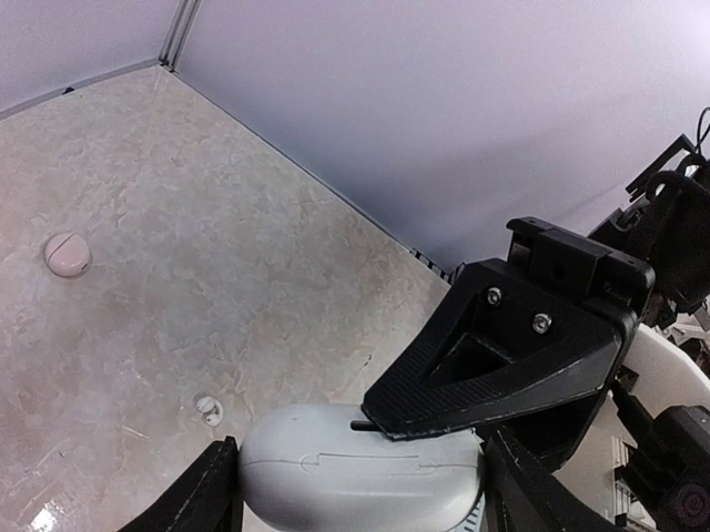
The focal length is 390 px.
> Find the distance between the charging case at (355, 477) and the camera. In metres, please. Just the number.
0.081
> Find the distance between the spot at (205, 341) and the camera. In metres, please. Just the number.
0.377
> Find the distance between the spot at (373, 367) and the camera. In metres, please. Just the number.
0.475
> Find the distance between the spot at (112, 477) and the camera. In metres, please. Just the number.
0.249
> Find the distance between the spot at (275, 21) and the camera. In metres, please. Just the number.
0.588
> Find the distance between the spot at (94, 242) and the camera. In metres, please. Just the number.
0.365
